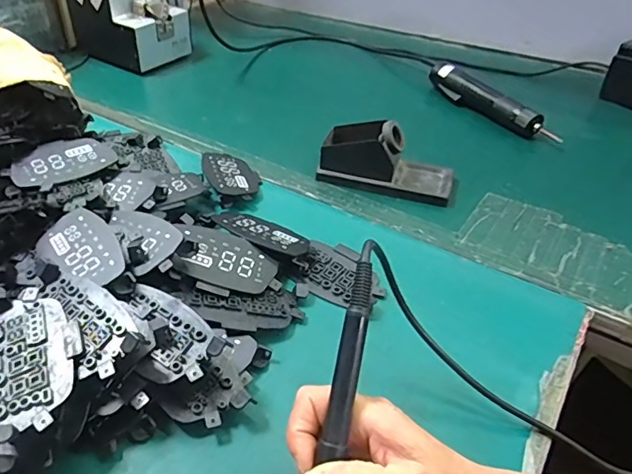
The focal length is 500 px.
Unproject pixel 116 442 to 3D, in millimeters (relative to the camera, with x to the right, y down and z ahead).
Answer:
(-139, 143, 333)

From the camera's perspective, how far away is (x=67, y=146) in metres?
0.505

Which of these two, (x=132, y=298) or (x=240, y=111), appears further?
(x=240, y=111)

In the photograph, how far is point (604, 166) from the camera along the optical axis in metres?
0.668

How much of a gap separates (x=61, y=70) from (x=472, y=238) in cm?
50.1

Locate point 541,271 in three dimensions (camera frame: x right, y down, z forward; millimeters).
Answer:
(214, 34, 509)

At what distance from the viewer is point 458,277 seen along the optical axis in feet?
1.613

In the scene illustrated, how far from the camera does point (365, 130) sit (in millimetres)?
606

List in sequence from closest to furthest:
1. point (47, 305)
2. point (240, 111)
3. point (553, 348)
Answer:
point (47, 305) → point (553, 348) → point (240, 111)

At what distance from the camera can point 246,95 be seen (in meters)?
0.835

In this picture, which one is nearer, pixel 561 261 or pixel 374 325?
pixel 374 325

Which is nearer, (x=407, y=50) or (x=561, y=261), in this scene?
(x=561, y=261)

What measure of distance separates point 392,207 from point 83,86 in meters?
0.556

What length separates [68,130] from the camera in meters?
0.572

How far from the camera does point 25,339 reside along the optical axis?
1.062ft

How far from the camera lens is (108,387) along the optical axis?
33.2cm

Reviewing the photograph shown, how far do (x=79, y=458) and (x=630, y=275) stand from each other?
0.507 meters

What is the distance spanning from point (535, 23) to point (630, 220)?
2.443 ft

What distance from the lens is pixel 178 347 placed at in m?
0.353

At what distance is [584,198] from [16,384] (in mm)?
599

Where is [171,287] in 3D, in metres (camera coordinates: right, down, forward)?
(-0.122, 0.042, 0.410)

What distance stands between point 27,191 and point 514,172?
0.555m

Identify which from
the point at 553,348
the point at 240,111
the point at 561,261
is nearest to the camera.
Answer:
the point at 553,348
